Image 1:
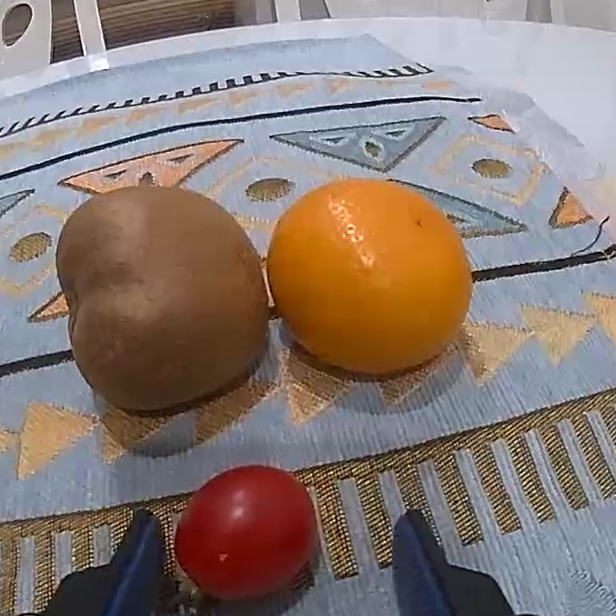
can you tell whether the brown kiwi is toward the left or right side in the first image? Left.
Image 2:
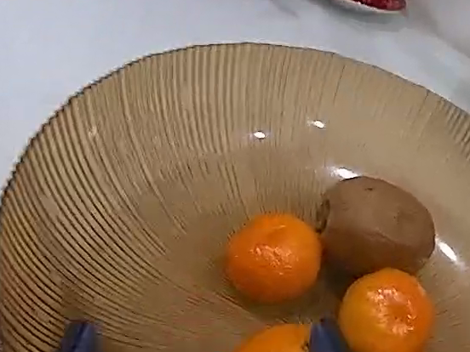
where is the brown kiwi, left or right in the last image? Right.
